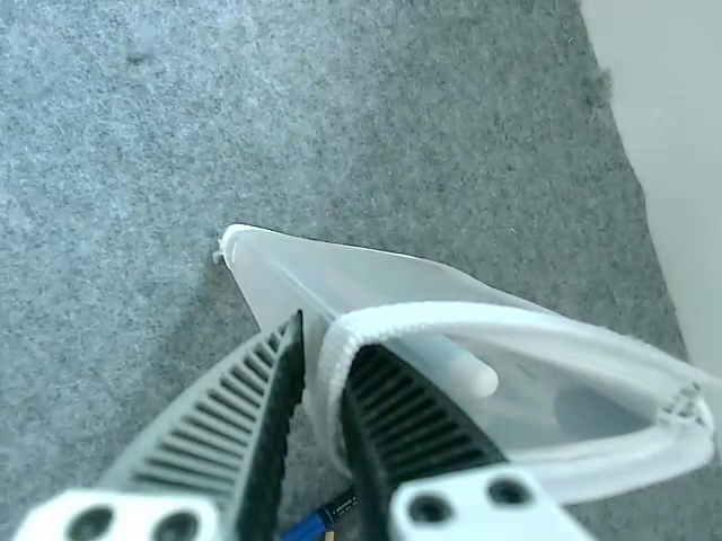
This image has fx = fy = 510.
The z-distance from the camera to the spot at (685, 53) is 39 centimetres.
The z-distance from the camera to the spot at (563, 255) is 39 centimetres.
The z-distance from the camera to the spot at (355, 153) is 33 centimetres.
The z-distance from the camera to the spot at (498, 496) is 8 centimetres.
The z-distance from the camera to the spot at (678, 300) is 43 centimetres.
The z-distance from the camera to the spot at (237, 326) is 29 centimetres.
